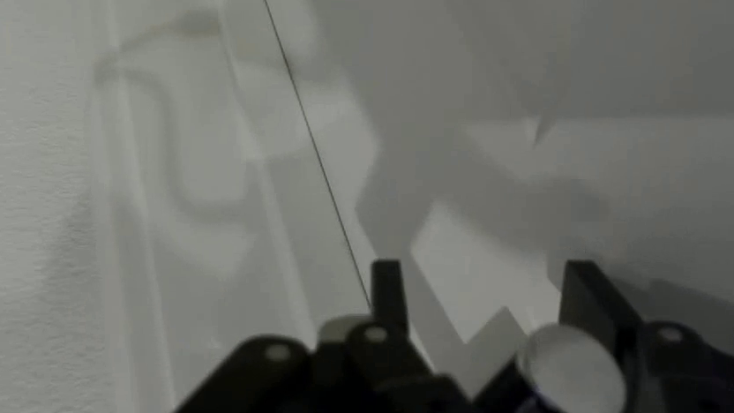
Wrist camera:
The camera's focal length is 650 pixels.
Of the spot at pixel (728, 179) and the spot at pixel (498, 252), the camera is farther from the spot at pixel (498, 252).
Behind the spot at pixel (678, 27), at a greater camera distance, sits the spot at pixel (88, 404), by one hundred ninety-seven millimetres.
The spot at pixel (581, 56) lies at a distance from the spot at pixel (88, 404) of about three hundred twenty-one millimetres.
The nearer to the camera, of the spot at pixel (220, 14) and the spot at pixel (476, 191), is the spot at pixel (476, 191).
